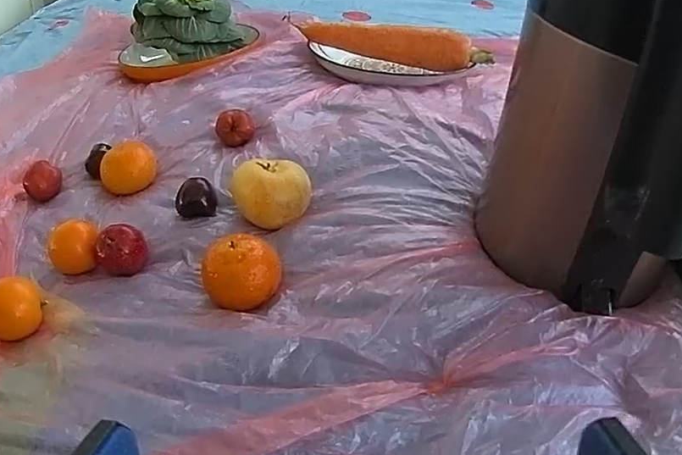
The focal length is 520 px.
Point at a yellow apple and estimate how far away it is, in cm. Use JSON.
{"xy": [273, 194], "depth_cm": 32.9}
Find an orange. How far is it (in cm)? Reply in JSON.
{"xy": [240, 270], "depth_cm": 28.3}
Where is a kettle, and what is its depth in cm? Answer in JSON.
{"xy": [654, 6], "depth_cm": 18.3}
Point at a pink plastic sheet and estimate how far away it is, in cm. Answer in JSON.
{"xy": [428, 389], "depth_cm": 24.8}
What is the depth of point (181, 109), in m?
0.45
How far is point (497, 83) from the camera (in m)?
0.47
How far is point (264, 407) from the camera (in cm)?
23.9
